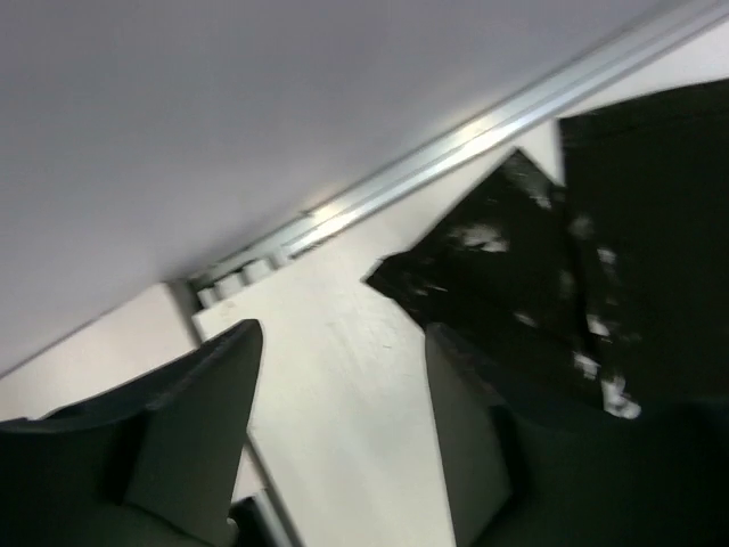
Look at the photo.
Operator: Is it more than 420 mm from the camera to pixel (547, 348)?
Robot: no
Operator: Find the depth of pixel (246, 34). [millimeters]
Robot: 145
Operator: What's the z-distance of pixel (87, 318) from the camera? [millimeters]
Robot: 373
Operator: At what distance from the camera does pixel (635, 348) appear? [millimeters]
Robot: 281
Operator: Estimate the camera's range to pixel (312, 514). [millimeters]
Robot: 346
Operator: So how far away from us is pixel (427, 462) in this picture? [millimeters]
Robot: 321
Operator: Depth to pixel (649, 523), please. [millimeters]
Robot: 39
